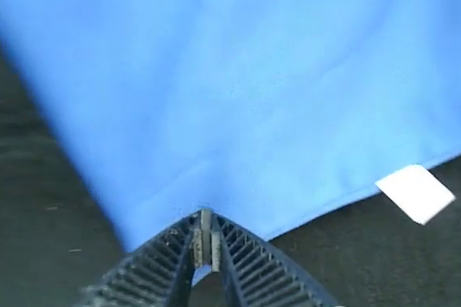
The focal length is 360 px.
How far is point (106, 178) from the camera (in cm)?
14.3
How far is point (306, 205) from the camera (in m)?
0.137
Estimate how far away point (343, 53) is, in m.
0.134
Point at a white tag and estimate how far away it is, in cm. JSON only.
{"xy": [415, 193], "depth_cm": 13.8}
